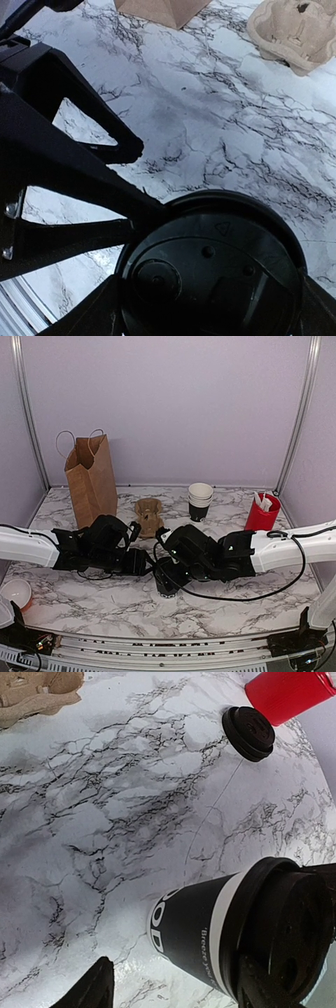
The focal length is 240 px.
quick one: wrist camera frame, up or down for the fingers to point at the lid near <210, 273>

up

What's the sideways correction so the jaws line up with the lid near <210, 273>? Measure in millimeters.

right: 1mm

